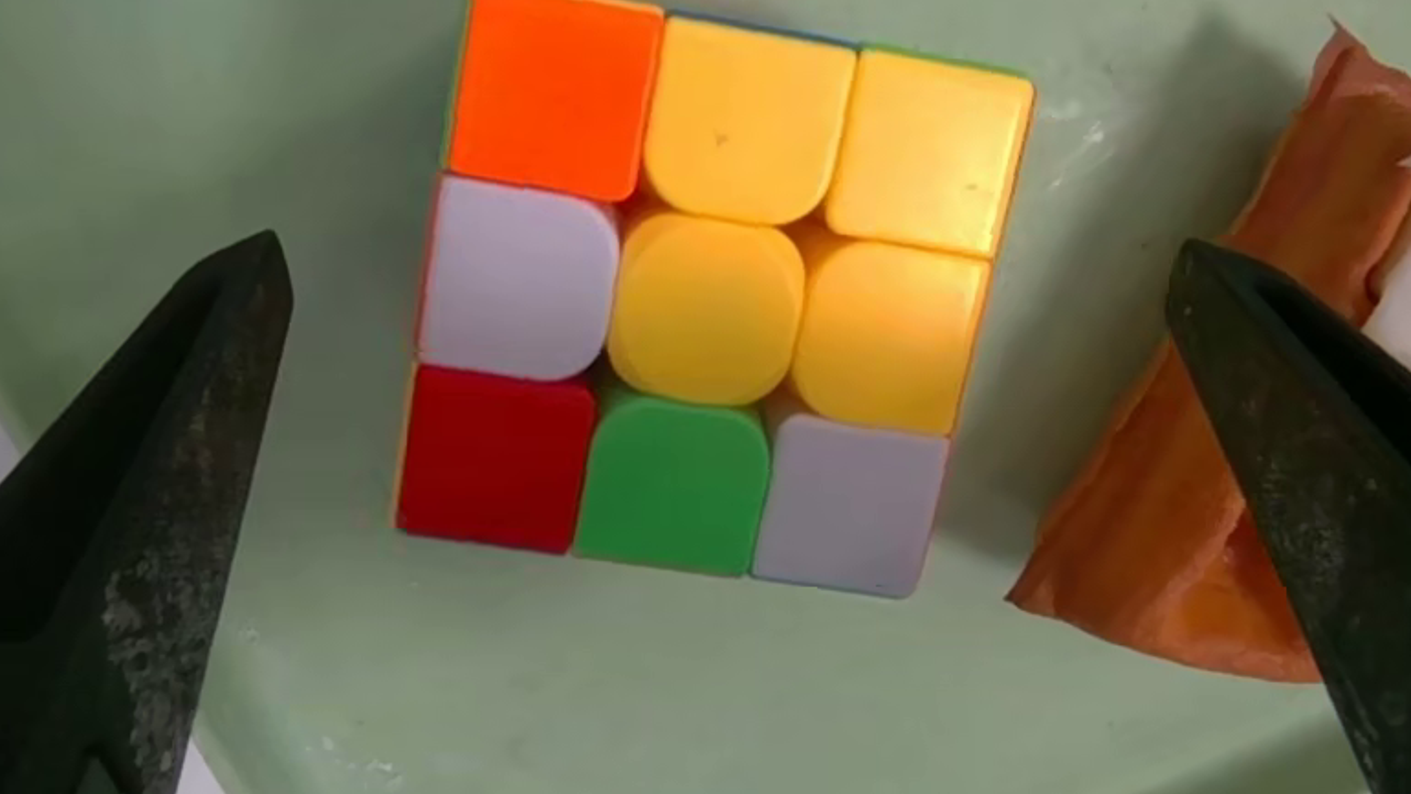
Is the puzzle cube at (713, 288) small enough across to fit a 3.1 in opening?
Yes.
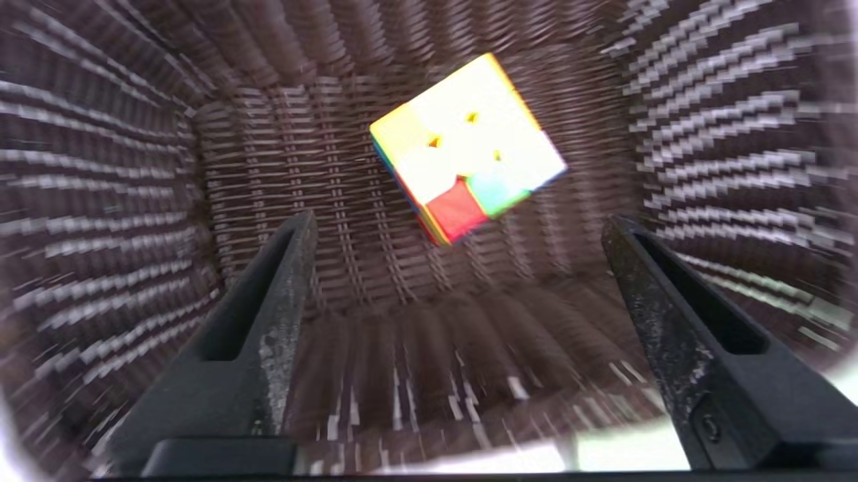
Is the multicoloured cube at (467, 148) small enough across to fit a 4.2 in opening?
Yes.
